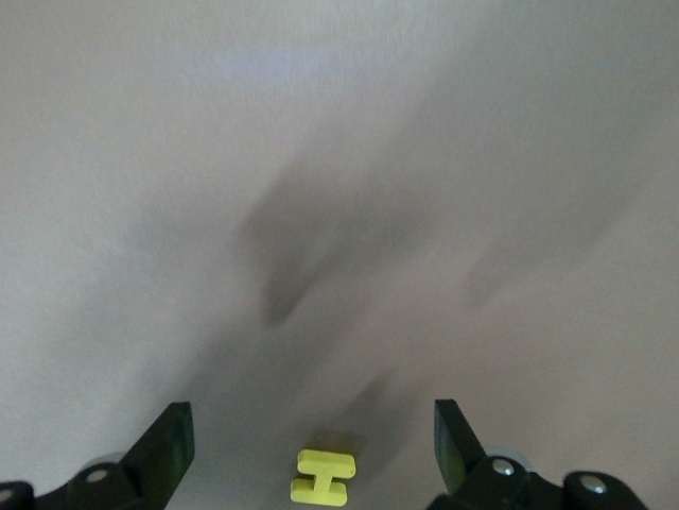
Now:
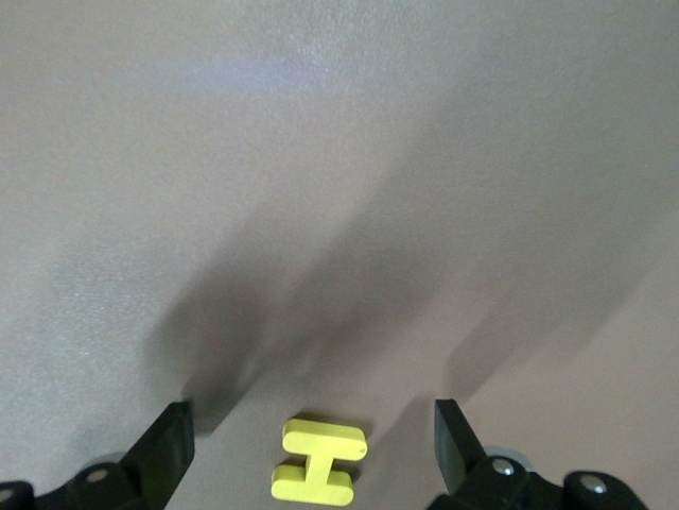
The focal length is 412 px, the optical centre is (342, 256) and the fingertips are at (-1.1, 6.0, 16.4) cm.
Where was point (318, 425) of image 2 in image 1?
[322, 454]
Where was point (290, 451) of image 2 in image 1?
[302, 472]
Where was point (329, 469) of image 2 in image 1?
[330, 482]
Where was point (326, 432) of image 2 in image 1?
[328, 460]
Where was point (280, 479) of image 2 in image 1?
[296, 489]
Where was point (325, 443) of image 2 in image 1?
[327, 467]
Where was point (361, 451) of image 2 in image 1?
[351, 472]
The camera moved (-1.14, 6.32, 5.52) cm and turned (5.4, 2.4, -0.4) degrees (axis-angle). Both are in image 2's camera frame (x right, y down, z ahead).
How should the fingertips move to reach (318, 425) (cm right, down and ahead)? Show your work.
Same point in image 1: (322, 454)
Lens distortion: small
Without the rotation = (322, 454) rotated by (-5.4, -2.4, 0.4) degrees = (302, 505)
Disparity in y = 505 − 425 = 80 px
Pixels from centre = 505 − 256 = 249 px
Depth = (focal length × move down − pixels from centre × move ahead) ÷ disparity = (412 × 6.32 − 249 × 5.52) ÷ 80 = (2603.84 − 1374.48) ÷ 80 = 1229.36 ÷ 80 = 15.4 cm
Right of the camera = (x − centre x) × depth ÷ focal length = (318 − 342) × 15.4 ÷ 412 = -0.9 cm
Down from the camera = (y − centre y) × depth ÷ focal length = (425 − 256) × 15.4 ÷ 412 = 6.3 cm
Offset = (right, down, depth) − fingertips = (-0.9, 6.3, 15.4) − (-1.1, 6.0, 16.4) = (0.2, 0.3, -1.0) cm
Between the fingers? yes
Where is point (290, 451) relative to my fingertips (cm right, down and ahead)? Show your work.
Same point in image 1: (302, 472)
Lens distortion: small
Without the rotation = (302, 472) rotated by (-5.4, -2.4, 0.4) degrees = (280, 525)
Disparity in y = 525 − 451 = 74 px
Pixels from centre = 525 − 256 = 269 px
Depth = (focal length × move down − pixels from centre × move ahead) ÷ disparity = (412 × 6.32 − 269 × 5.52) ÷ 74 = (2603.84 − 1484.88) ÷ 74 = 1118.96 ÷ 74 = 15.1 cm
Right of the camera = (x − centre x) × depth ÷ focal length = (290 − 342) × 15.1 ÷ 412 = -1.9 cm
Down from the camera = (y − centre y) × depth ÷ focal length = (451 − 256) × 15.1 ÷ 412 = 7.1 cm
Offset = (right, down, depth) − fingertips = (-1.9, 7.1, 15.1) − (-1.1, 6.0, 16.4) = (-0.8, 1.1, -1.3) cm
Between the fingers? maybe
